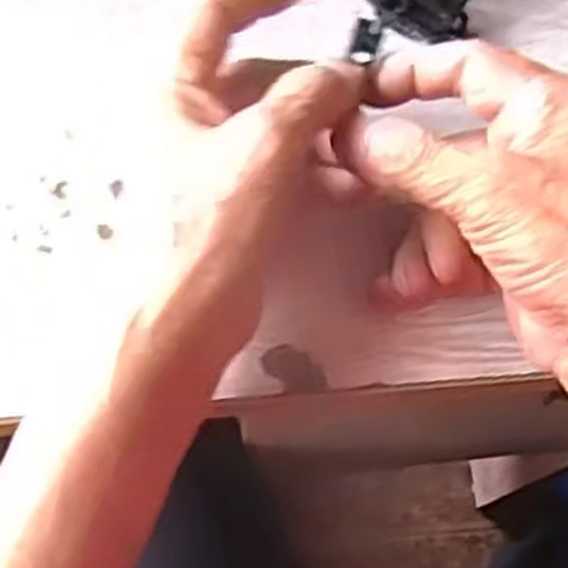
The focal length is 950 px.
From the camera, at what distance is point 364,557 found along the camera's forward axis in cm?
106.4

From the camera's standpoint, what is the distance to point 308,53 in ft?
1.368

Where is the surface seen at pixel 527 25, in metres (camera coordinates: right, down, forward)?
(0.108, -0.114, 0.441)

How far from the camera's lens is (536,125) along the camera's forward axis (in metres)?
0.339

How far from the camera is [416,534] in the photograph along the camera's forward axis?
1.080 metres

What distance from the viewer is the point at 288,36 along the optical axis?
42.1cm

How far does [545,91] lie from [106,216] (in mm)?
180

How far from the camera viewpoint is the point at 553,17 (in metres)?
0.445

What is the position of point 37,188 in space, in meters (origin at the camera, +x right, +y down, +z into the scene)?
(-0.104, -0.039, 0.401)

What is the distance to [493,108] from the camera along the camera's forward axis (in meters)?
0.354

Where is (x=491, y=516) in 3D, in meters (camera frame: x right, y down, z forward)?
(0.247, 0.278, 1.117)

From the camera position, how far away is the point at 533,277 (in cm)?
31.6

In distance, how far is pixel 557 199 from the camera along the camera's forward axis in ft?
1.024
